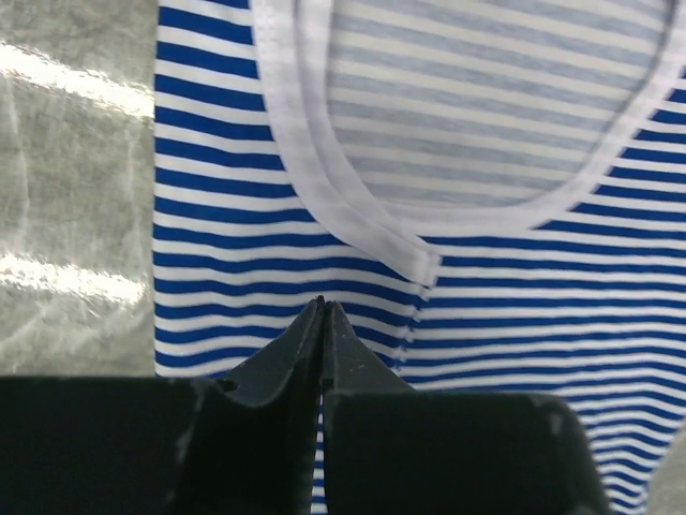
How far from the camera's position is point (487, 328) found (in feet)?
0.66

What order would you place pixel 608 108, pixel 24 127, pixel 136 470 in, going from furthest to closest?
pixel 608 108
pixel 24 127
pixel 136 470

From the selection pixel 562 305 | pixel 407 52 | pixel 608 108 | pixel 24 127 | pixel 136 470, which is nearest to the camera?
pixel 136 470

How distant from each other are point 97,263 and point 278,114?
8.4 centimetres

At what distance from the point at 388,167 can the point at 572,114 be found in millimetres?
88

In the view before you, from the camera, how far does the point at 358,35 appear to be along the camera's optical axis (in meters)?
0.15

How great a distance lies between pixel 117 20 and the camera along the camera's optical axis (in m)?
0.13

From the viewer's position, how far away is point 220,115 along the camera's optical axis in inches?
5.70

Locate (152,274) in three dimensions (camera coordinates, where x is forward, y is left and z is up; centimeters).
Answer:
(15.5, 7.0, -0.5)

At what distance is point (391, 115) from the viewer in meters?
0.16

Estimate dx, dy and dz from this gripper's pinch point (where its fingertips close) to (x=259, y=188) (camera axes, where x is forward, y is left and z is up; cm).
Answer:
(0.5, 2.4, 4.4)

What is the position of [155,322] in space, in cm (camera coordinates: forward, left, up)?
(16.0, 7.1, -2.4)

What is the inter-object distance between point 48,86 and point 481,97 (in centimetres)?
15.4

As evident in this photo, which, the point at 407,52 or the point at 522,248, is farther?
the point at 522,248

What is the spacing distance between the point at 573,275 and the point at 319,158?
13.9cm

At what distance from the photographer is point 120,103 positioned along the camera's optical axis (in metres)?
0.14

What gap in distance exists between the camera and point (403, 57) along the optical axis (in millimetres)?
157

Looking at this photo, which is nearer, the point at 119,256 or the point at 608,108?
the point at 119,256

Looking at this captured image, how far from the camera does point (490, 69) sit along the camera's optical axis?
16.7 centimetres

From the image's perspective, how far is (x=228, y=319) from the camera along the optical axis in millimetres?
167

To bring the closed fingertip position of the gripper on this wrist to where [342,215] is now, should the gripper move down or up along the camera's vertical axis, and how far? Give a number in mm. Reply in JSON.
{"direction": "up", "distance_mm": 35}

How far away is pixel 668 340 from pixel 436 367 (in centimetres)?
14.1

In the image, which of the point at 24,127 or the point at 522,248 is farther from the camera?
the point at 522,248

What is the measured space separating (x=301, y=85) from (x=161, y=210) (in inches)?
2.65

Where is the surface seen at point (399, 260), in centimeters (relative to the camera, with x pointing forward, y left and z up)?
(17.7, -2.4, 0.0)

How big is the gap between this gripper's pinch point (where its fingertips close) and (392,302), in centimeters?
4.4

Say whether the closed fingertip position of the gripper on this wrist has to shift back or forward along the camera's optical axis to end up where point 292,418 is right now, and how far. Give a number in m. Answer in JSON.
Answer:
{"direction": "back", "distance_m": 0.065}
